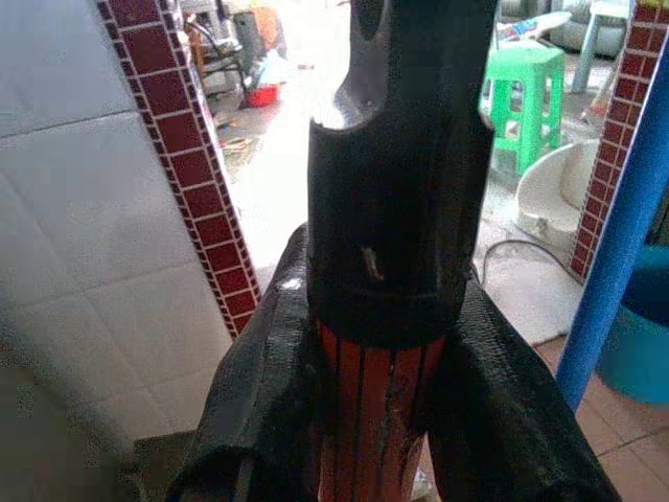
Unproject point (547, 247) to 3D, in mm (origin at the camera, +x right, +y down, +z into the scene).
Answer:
(626, -6, 1269)

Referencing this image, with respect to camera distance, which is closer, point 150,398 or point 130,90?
point 130,90

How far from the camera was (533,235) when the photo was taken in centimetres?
131.9

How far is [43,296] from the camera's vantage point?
0.628 meters

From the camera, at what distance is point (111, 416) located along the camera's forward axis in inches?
31.24

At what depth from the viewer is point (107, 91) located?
505 mm

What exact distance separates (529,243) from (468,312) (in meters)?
1.369

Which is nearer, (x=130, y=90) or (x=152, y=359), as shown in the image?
(x=130, y=90)

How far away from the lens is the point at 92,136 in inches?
20.73

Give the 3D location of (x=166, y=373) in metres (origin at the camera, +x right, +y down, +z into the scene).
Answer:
(-0.311, 0.226, 0.770)

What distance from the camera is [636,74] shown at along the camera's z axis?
897 mm

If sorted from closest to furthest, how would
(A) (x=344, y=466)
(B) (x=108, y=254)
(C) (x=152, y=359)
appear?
1. (A) (x=344, y=466)
2. (B) (x=108, y=254)
3. (C) (x=152, y=359)

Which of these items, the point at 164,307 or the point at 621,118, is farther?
the point at 621,118

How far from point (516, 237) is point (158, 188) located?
110.9 cm

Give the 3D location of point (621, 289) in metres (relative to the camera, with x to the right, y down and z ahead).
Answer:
(0.160, 0.022, 0.239)

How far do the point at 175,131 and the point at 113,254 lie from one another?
0.702 ft

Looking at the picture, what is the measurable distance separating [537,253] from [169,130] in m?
1.103

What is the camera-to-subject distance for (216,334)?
2.447ft

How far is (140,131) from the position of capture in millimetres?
535

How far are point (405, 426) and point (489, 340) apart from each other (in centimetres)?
2.1

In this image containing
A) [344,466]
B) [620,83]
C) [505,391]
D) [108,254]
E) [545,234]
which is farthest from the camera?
[545,234]

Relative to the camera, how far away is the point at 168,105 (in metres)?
0.521

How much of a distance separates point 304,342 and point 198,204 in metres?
0.575
